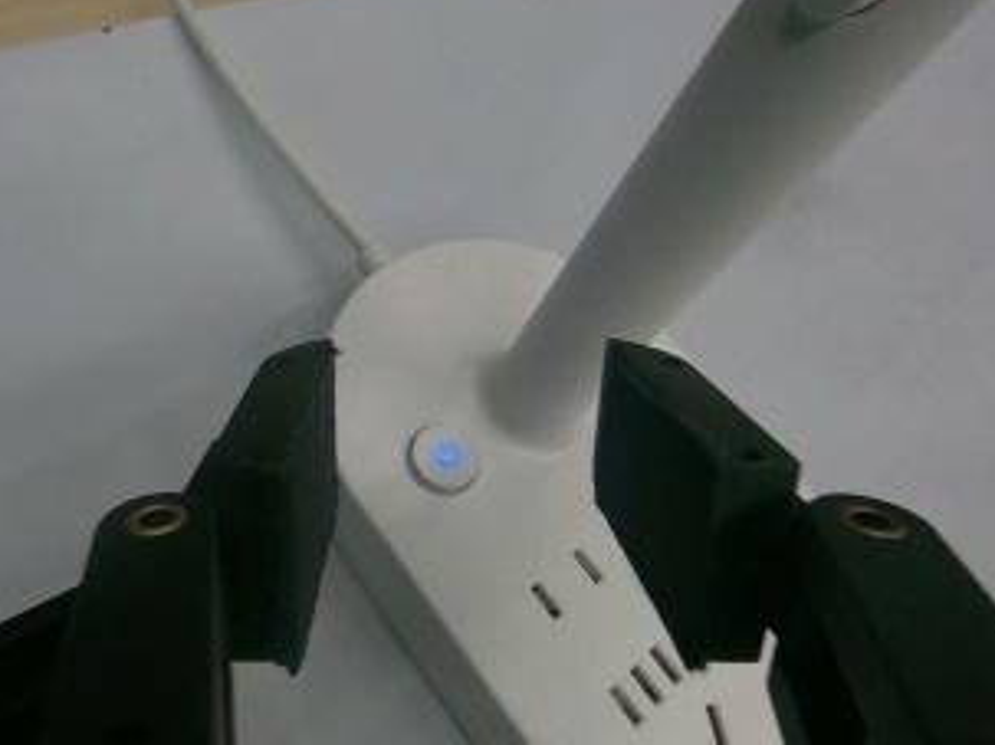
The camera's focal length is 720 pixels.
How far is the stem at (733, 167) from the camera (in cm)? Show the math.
Real span ≈ 2.0 cm
Edges: (671, 106), (774, 207)
Apparent span = √((774 − 671)² + (207 − 106)²) = 144 px
Distance = focal length × real span ÷ apparent span = 720 × 2.0 ÷ 144 = 10.0 cm
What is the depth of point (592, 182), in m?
0.265
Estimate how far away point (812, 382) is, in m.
0.239
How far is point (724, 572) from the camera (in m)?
0.074
